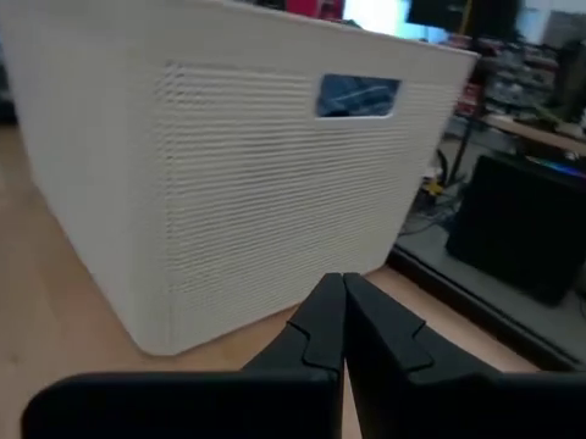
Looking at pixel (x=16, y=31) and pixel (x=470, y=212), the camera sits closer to pixel (x=16, y=31).
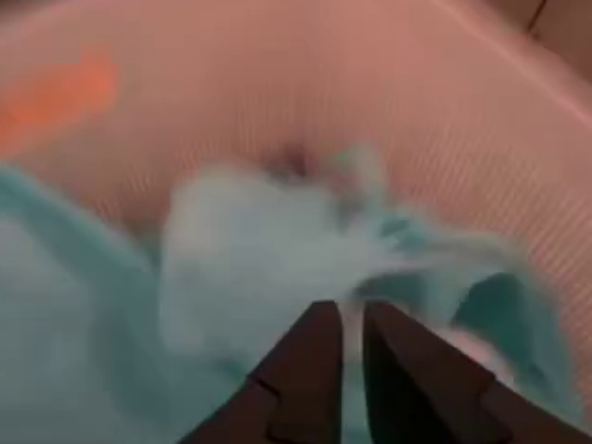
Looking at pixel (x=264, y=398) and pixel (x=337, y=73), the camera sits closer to pixel (x=264, y=398).
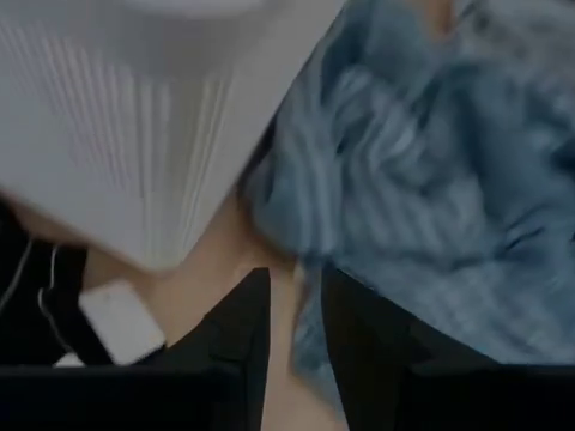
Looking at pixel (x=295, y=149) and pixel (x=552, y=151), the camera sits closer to pixel (x=295, y=149).
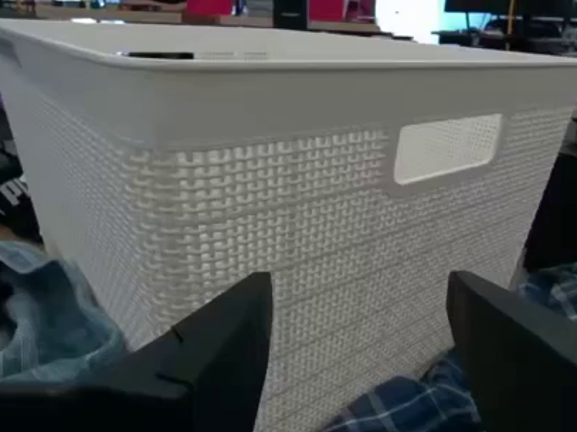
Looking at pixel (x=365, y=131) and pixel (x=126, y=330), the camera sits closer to pixel (x=365, y=131).
